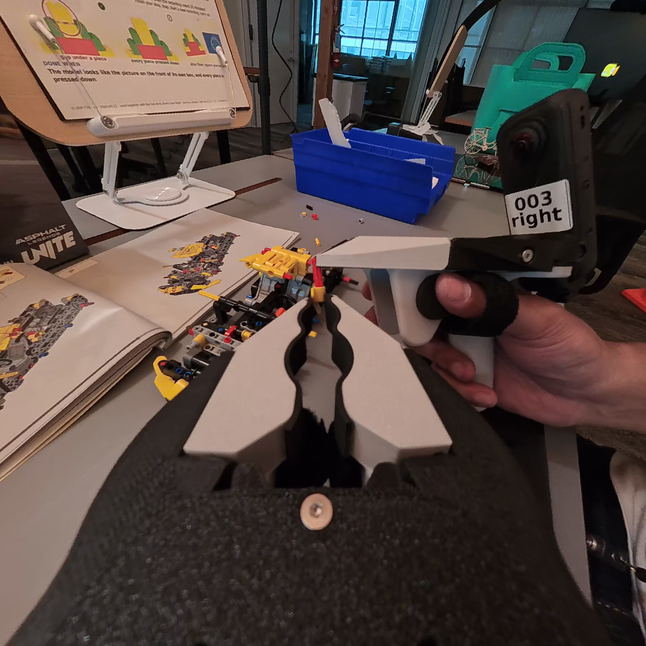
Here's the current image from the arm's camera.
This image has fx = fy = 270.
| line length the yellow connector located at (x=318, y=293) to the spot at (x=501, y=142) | 0.167 m. |
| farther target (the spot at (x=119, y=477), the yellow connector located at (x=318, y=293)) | The yellow connector located at (x=318, y=293). |
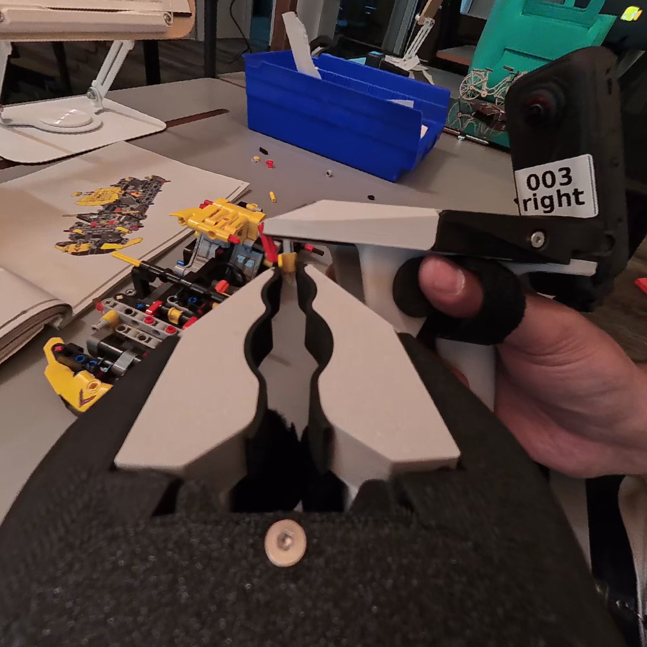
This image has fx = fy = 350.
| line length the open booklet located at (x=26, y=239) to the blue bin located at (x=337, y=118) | 0.412 m. |
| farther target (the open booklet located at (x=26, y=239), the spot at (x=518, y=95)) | The open booklet located at (x=26, y=239). |
